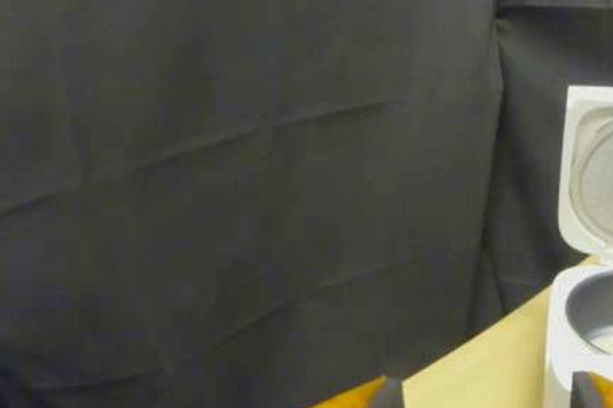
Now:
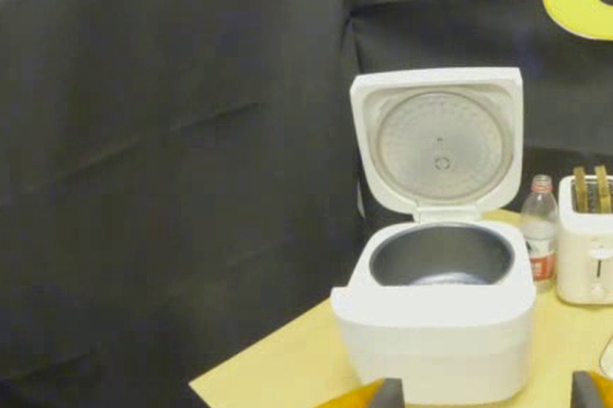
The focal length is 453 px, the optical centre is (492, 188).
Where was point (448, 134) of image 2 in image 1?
out of view
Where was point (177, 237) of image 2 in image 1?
[281, 248]
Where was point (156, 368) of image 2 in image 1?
[233, 396]
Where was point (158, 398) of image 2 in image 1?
out of view
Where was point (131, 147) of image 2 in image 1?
[240, 137]
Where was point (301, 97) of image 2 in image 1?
[436, 100]
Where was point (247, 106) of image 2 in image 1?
[381, 104]
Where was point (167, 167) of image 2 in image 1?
[281, 165]
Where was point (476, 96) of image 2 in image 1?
out of view
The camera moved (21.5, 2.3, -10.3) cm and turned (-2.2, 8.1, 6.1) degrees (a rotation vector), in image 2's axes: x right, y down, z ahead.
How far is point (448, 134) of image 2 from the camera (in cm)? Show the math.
In image 1: out of view, so can't triangulate
Depth ≈ 70.3 cm
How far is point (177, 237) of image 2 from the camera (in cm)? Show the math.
In image 1: (281, 248)
Lens distortion: too large to triangulate
Depth ≈ 85.4 cm
